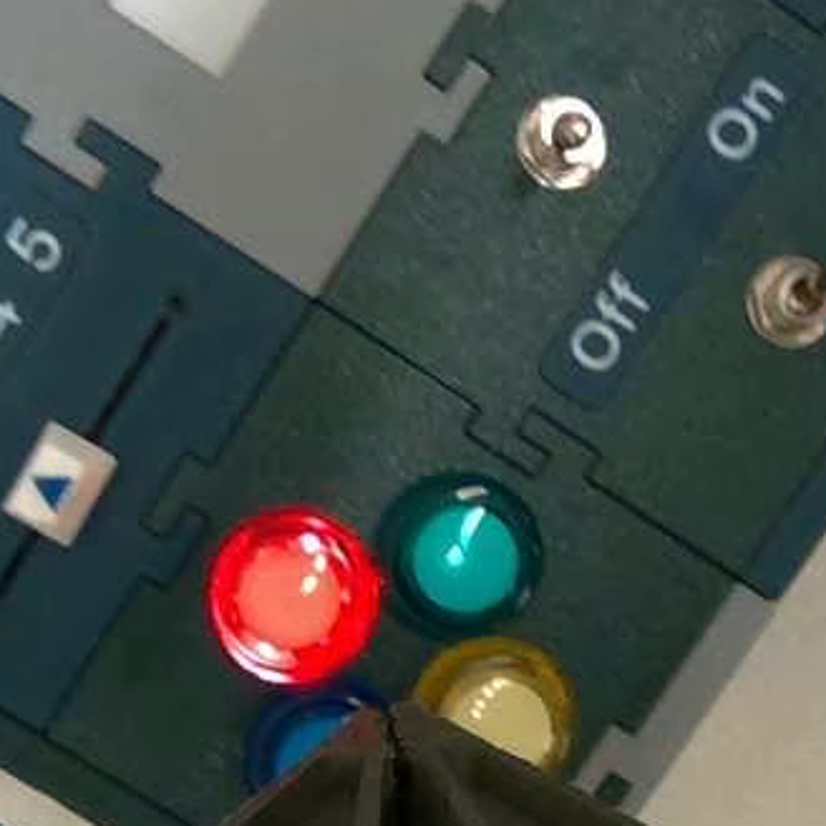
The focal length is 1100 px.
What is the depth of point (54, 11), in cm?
20.1
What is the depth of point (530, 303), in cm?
20.9
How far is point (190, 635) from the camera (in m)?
0.214
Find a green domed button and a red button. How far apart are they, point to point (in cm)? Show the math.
Green domed button: pixel (464, 545), depth ≈ 20.5 cm
Red button: pixel (293, 575), depth ≈ 20.6 cm
Offset in the image plane ≈ 3.3 cm
Depth offset = 20.6 − 20.5 = 0.1 cm
Total distance = √(offset in the image plane² + depth offset²) = √(3.3² + 0.1²) = 3.3 cm
